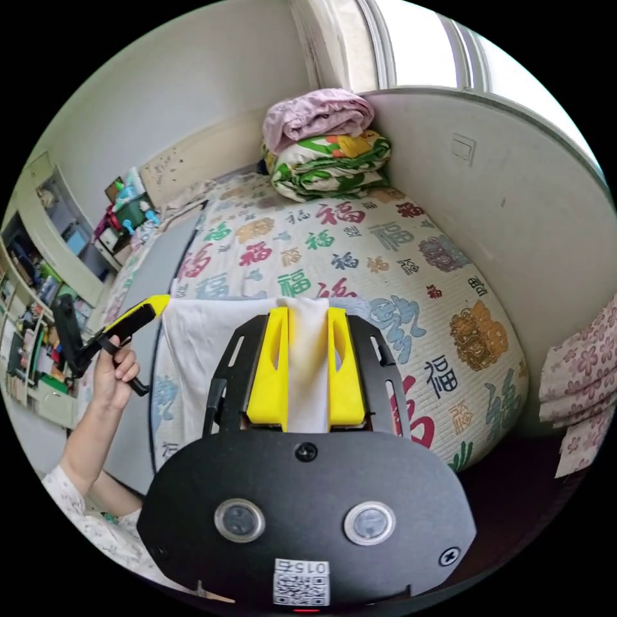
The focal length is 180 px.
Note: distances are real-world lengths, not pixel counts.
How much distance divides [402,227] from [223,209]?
38.32 inches

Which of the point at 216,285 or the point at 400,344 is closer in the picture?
the point at 400,344

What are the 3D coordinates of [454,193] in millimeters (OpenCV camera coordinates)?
(507, -421, 426)

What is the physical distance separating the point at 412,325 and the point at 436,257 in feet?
0.955

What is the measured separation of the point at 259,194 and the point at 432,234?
0.961m

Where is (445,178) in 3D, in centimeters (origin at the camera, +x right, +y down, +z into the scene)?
(49.0, -48.5, 43.2)

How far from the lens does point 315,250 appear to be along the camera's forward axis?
22.84 inches

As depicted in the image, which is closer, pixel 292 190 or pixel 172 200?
pixel 292 190

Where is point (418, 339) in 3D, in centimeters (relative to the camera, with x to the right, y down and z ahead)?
(25.8, 5.9, 38.4)

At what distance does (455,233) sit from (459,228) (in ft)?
0.099

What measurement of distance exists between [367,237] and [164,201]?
209.5cm

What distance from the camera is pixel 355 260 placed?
21.01 inches

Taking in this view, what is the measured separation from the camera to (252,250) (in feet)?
2.078

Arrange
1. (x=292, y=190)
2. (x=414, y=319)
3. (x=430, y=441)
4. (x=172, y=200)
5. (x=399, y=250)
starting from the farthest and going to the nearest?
1. (x=172, y=200)
2. (x=292, y=190)
3. (x=399, y=250)
4. (x=414, y=319)
5. (x=430, y=441)

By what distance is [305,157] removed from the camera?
609 millimetres

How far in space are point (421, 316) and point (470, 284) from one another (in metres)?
0.239

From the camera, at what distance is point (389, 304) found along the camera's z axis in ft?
1.449

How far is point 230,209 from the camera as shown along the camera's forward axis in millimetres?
910

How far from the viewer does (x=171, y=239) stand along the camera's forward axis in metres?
0.874

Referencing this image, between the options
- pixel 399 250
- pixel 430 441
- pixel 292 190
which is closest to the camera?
pixel 430 441

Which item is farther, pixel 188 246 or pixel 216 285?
pixel 188 246

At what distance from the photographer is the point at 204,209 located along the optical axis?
1.014 metres

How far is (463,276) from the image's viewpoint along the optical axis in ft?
1.468
